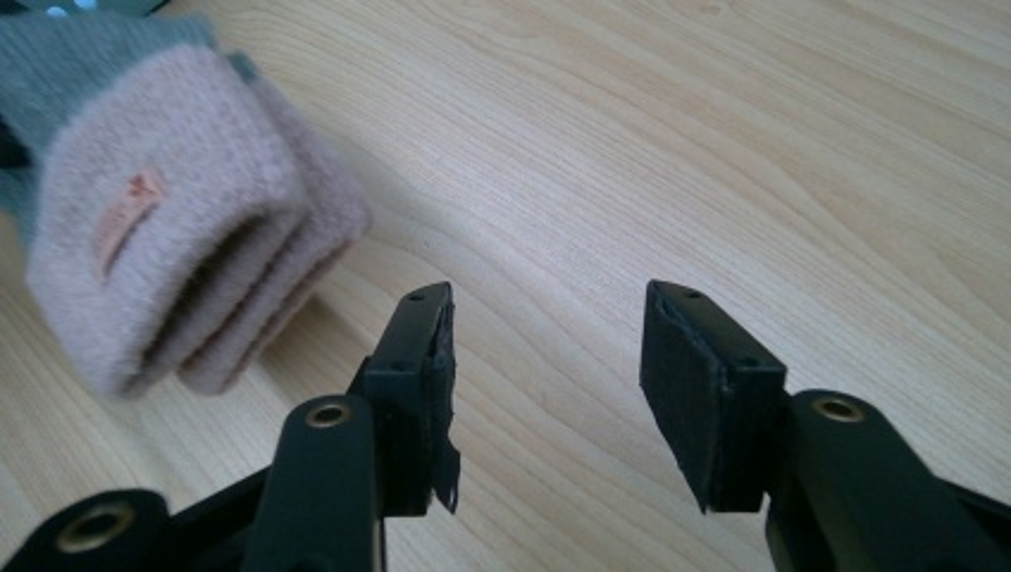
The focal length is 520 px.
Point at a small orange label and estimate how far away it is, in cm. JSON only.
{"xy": [139, 199], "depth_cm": 12.6}
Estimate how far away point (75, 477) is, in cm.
17.8
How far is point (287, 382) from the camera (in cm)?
18.6
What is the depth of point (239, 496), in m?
0.06
